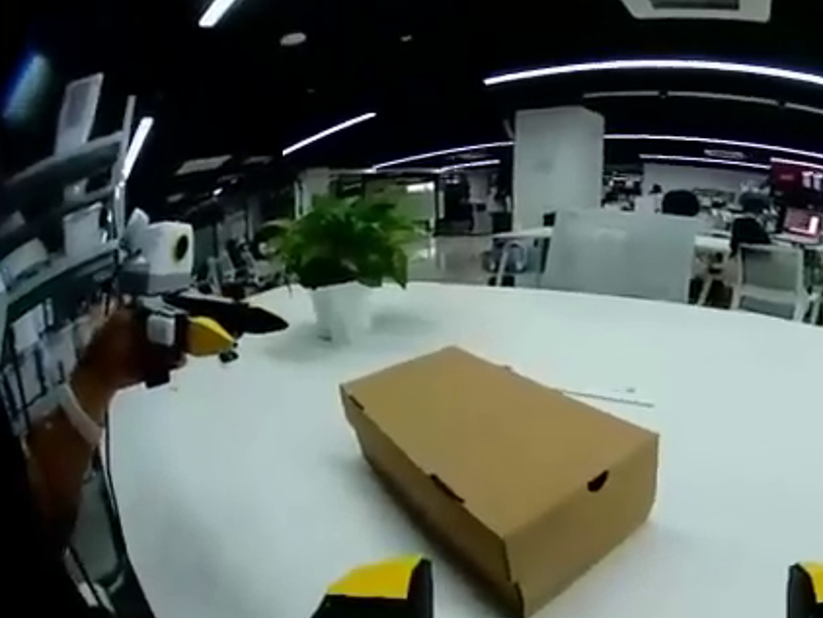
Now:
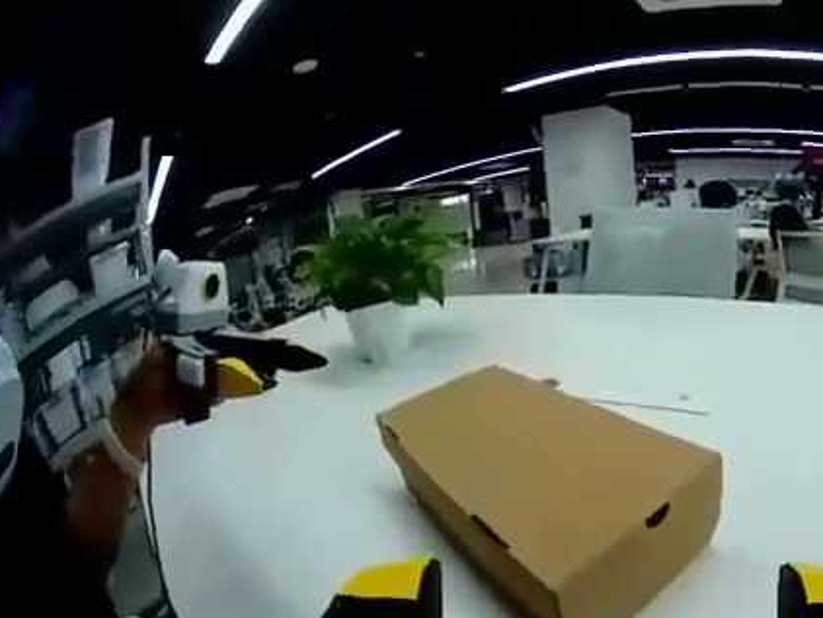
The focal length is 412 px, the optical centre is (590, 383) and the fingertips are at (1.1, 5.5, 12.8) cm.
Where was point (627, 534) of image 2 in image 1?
[571, 494]
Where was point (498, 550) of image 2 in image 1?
[452, 505]
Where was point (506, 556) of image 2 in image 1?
[459, 510]
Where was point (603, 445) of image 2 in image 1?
[552, 420]
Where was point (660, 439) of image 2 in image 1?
[604, 419]
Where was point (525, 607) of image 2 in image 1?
[471, 560]
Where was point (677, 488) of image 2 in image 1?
[617, 461]
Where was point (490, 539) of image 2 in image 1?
[445, 494]
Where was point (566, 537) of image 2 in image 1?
[515, 494]
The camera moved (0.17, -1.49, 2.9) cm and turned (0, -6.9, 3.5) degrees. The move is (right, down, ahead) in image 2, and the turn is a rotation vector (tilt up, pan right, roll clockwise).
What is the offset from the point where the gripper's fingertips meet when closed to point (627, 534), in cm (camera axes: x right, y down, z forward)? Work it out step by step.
Match in image 1: (571, 494)
Lens distortion: too large to triangulate
Estimated depth ≈ 22.1 cm
Right of the camera ≈ 2.1 cm
Down from the camera ≈ 8.6 cm
From the fingertips = (right, down, depth) - fingertips = (2.1, 8.6, 22.1) - (1.1, 5.5, 12.8) = (1.0, 3.1, 9.3) cm
Between the fingers? no
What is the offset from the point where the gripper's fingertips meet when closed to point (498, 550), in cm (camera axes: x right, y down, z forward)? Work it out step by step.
Match in image 1: (452, 505)
Lens distortion: too large to triangulate
Estimated depth ≈ 22.6 cm
Right of the camera ≈ -5.5 cm
Down from the camera ≈ 10.0 cm
From the fingertips = (right, down, depth) - fingertips = (-5.5, 10.0, 22.6) - (1.1, 5.5, 12.8) = (-6.6, 4.5, 9.8) cm
Between the fingers? no
